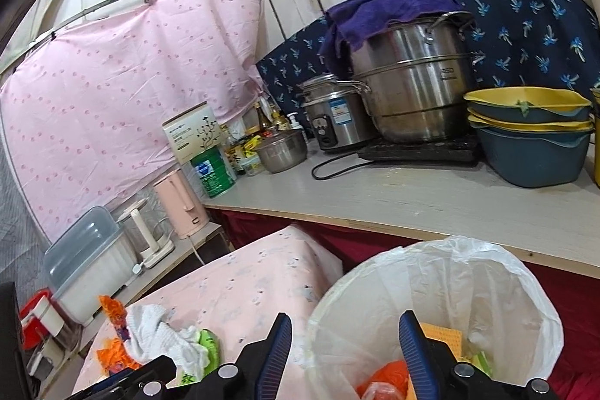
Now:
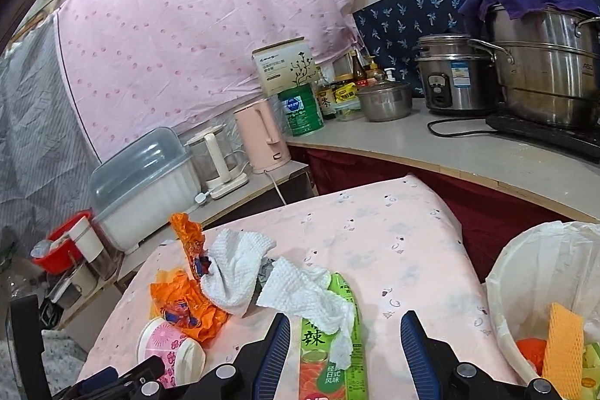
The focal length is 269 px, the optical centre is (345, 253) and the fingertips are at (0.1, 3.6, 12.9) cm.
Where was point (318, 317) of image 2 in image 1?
[183, 364]
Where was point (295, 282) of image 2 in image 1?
[170, 340]
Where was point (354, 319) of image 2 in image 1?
[208, 363]
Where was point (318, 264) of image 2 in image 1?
[203, 322]
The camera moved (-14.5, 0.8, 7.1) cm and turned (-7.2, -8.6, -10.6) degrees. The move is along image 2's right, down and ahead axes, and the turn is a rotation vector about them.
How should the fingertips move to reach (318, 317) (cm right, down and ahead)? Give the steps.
Match in image 1: (183, 364)
Lens distortion: too large to triangulate
Estimated depth ≈ 22.3 cm
Right of the camera = (x - centre x) · depth / focal length = (318 - 345) · 22.3 / 269 = -2.2 cm
Down from the camera = (y - centre y) · depth / focal length = (317 - 253) · 22.3 / 269 = 5.3 cm
Offset = (right, down, depth) - fingertips = (-2.2, 5.3, 22.3) - (0.1, 3.6, 12.9) = (-2.3, 1.7, 9.4) cm
Would closing now pinch that exact spot? no
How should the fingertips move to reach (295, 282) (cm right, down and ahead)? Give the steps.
Match in image 1: (170, 340)
Lens distortion: too large to triangulate
Estimated depth ≈ 24.0 cm
Right of the camera = (x - centre x) · depth / focal length = (295 - 345) · 24.0 / 269 = -4.5 cm
Down from the camera = (y - centre y) · depth / focal length = (282 - 253) · 24.0 / 269 = 2.6 cm
Offset = (right, down, depth) - fingertips = (-4.5, 2.6, 24.0) - (0.1, 3.6, 12.9) = (-4.6, -1.0, 11.1) cm
Would closing now pinch that exact spot? no
